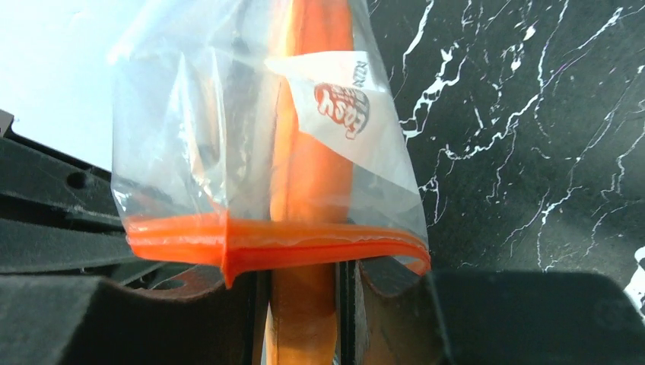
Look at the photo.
nearer of point x=567, y=123 and point x=27, y=34: point x=567, y=123
nearer of point x=278, y=301 and point x=605, y=71: point x=278, y=301
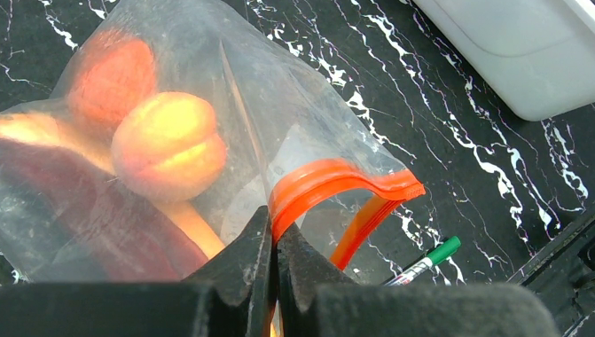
nearer of point x=335, y=98 and point x=101, y=158: point x=101, y=158
nearer of point x=357, y=43 and point x=508, y=296: point x=508, y=296
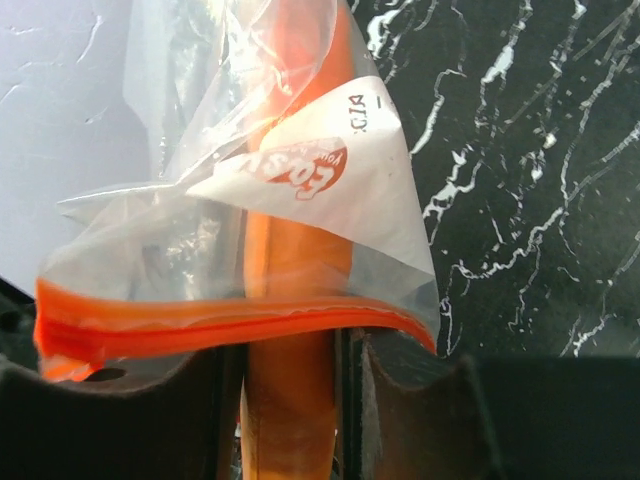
nearer of point x=176, y=367 and point x=361, y=149: point x=176, y=367
nearer of point x=137, y=444 and point x=232, y=180: point x=137, y=444
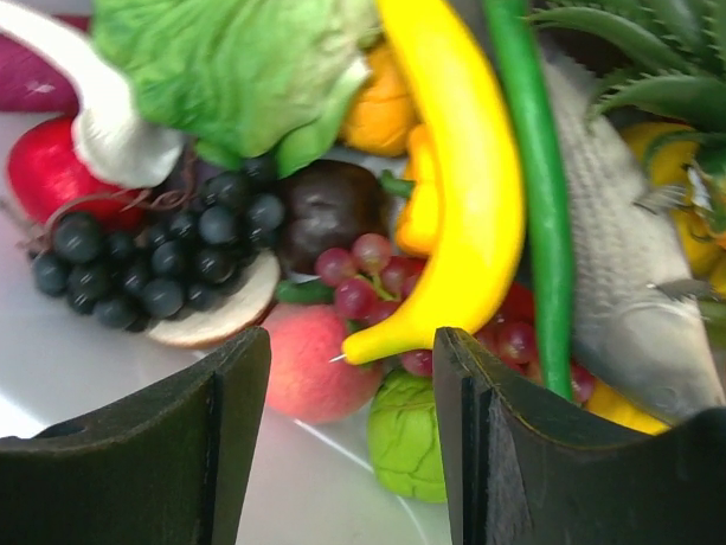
nearer of point x=628, y=307 and point x=535, y=530: point x=535, y=530
nearer of point x=527, y=217 and point x=130, y=245: point x=527, y=217
